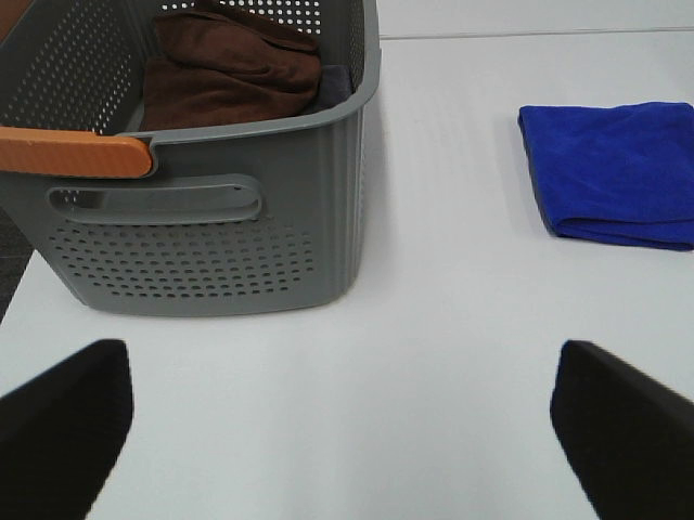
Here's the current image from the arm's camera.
[request] What's the camera depth reading for the point at (611, 248) (cm)? Return JSON.
[reply] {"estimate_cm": 44.9}
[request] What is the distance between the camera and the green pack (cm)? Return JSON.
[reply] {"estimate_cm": null}
[request] From the camera's point of view, which is nearer: the point at (311, 259) or the point at (612, 274)? Return JSON.
[reply] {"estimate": "point at (311, 259)"}
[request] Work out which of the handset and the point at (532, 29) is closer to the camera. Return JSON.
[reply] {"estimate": null}
[request] Is there an orange handle in view? Return JSON.
[reply] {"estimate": true}
